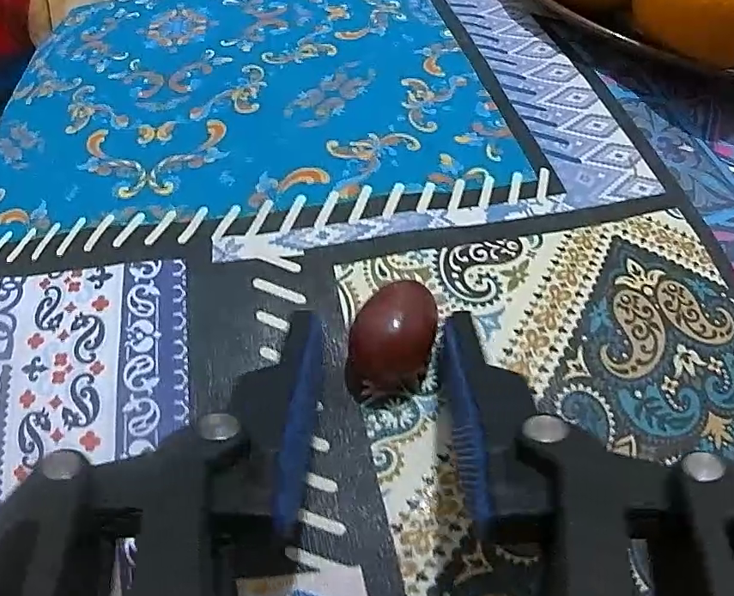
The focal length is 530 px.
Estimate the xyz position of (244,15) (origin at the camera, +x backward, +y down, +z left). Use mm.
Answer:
(-220, -132, 60)

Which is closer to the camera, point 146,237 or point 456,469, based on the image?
point 456,469

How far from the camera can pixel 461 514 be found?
0.350ft

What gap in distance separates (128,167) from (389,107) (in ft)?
0.315

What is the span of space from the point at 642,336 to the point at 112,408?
0.138 m

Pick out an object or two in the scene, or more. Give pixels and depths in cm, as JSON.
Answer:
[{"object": "dark red date", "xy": [392, 336], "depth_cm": 11.5}, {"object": "slick tablecloth", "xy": [245, 88], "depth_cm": 18.8}]

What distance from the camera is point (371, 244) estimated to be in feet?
0.487

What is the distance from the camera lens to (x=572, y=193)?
0.161 metres

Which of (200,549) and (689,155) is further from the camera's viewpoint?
(689,155)

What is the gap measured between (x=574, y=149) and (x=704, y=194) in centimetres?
5.3

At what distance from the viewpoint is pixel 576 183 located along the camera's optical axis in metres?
0.164

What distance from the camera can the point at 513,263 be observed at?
145 millimetres

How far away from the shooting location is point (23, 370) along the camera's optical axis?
120 millimetres

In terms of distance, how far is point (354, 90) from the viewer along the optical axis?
18.8 cm

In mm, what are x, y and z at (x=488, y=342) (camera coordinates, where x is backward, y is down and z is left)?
(-132, 12, -30)

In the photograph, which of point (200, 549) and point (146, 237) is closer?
point (200, 549)

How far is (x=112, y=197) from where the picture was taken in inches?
6.09
